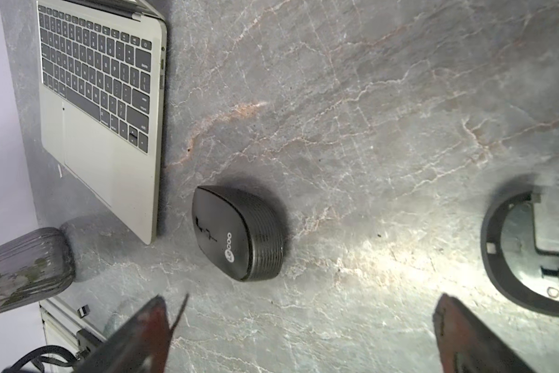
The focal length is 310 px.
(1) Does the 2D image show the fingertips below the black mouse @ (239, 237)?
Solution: Yes.
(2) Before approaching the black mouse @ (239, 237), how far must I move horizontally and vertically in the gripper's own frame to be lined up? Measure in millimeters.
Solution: It's 43 mm left and 61 mm down in the gripper's frame.
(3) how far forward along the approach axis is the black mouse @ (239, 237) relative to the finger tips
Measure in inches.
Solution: About 3.9 in.
